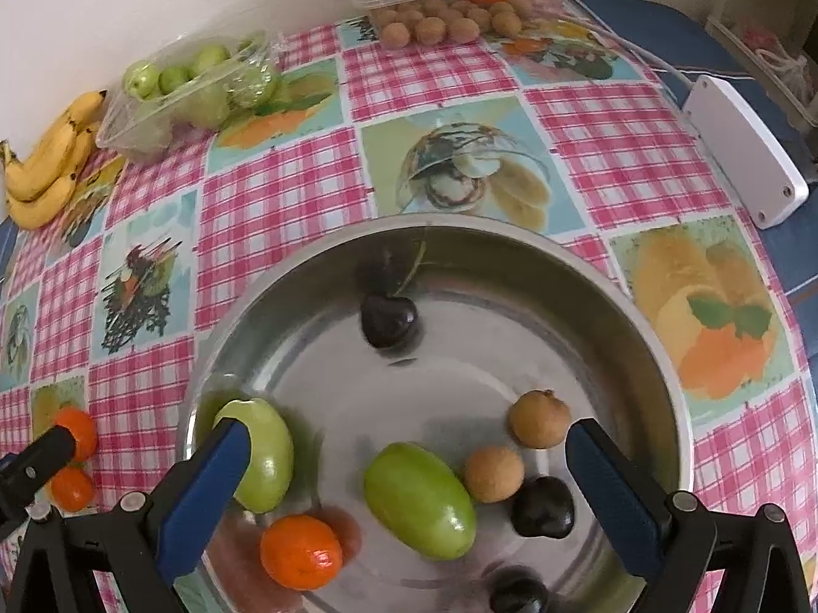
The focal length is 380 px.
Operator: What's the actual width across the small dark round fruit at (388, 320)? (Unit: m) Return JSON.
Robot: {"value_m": 0.025}
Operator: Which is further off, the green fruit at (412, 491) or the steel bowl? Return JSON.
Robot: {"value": "steel bowl"}
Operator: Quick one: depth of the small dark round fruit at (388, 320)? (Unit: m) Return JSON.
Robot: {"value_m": 0.170}
